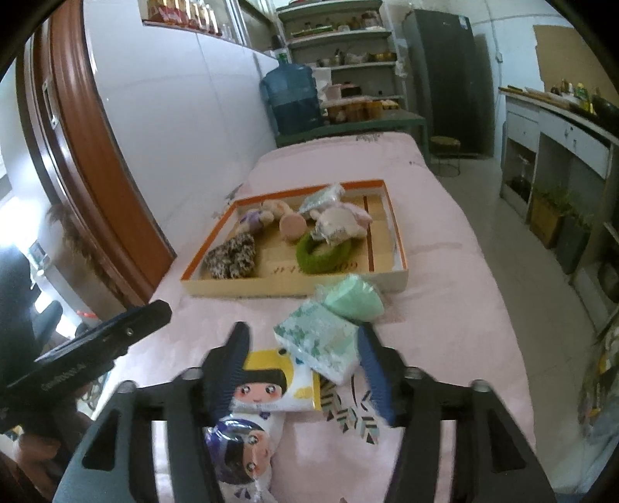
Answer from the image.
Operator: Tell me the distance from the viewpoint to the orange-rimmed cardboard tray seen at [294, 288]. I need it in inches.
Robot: Approximately 11 inches.
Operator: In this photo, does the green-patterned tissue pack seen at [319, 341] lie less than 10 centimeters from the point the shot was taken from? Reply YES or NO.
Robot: NO.
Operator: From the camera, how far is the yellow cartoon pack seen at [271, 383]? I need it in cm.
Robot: Approximately 19 centimeters.
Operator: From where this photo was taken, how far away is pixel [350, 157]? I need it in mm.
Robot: Approximately 614 millimeters.
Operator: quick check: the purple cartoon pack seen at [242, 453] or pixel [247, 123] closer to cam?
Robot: The purple cartoon pack seen at [242, 453].
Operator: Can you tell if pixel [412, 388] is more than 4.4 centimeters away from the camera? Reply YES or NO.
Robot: YES.
